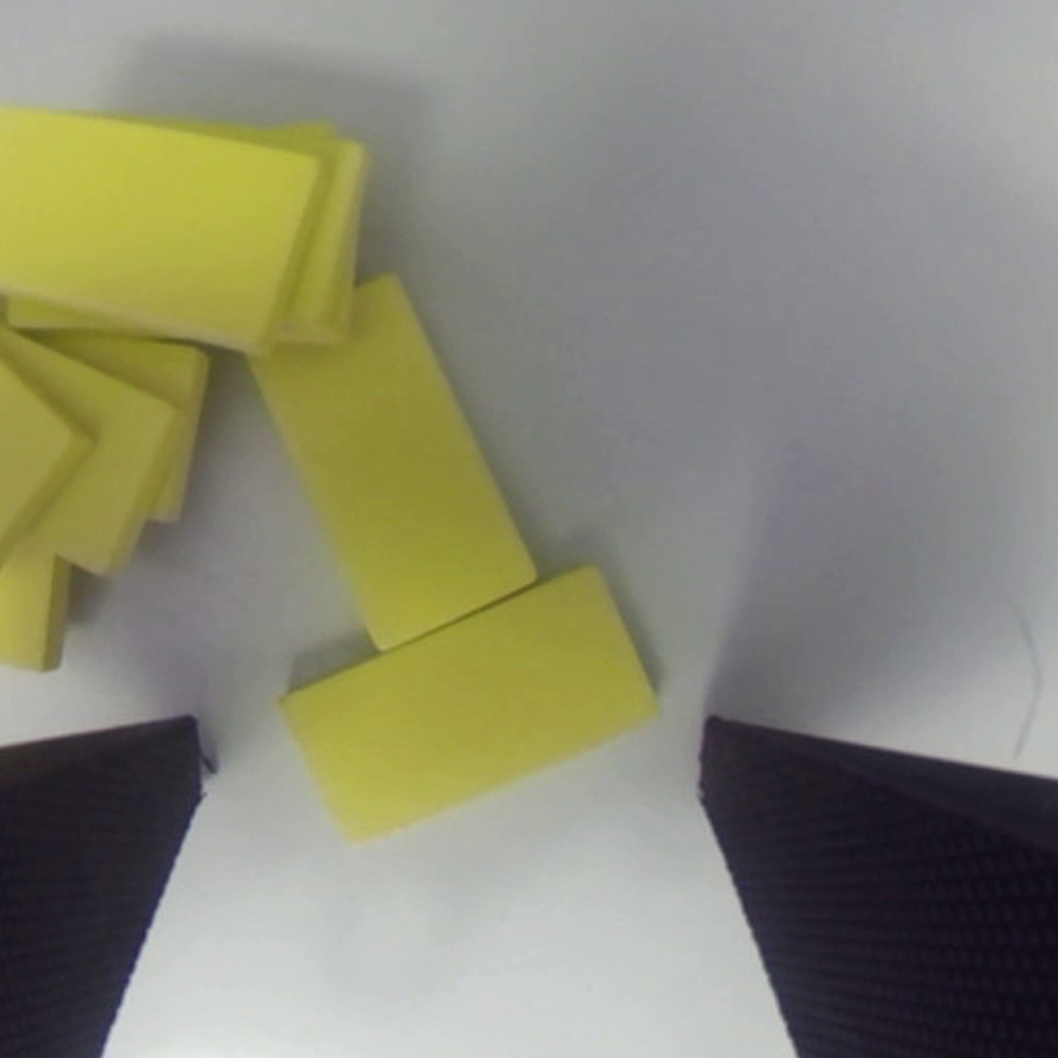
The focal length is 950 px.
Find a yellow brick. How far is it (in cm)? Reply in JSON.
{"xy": [522, 686], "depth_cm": 11.2}
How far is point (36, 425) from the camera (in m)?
0.10
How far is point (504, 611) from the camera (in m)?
0.11
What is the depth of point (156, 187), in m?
0.09
